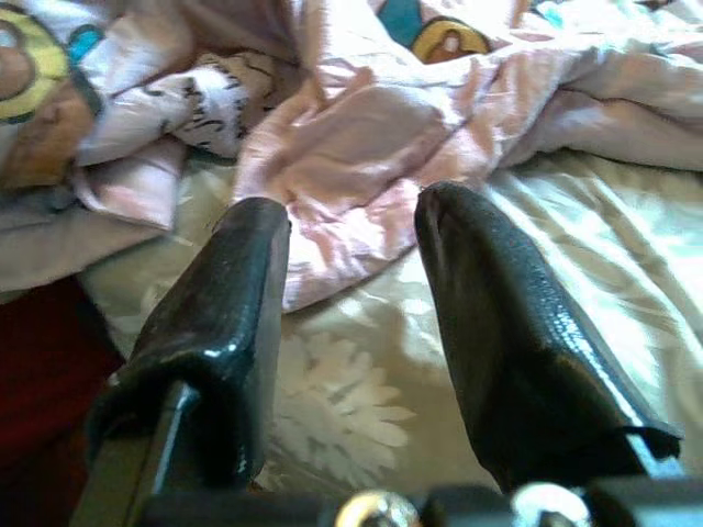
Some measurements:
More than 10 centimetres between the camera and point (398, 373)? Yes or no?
Yes
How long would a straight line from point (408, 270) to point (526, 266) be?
19.9 centimetres
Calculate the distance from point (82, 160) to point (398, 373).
23.6 centimetres
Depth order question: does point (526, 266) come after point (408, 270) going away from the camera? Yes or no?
No
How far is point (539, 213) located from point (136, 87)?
27.9 centimetres
